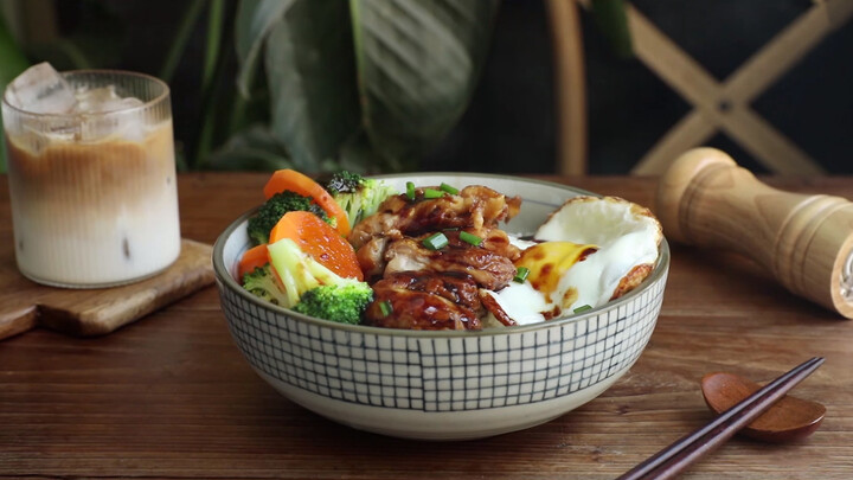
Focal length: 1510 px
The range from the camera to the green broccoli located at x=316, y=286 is 63 centimeters.
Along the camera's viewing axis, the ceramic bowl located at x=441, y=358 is 59 centimeters out.
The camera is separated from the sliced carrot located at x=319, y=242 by 67 centimeters.
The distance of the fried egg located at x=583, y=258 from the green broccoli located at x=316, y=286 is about 12 centimeters.
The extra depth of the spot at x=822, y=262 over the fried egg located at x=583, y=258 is 11 centimeters.
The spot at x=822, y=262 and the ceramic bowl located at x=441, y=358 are 27 centimeters apart.
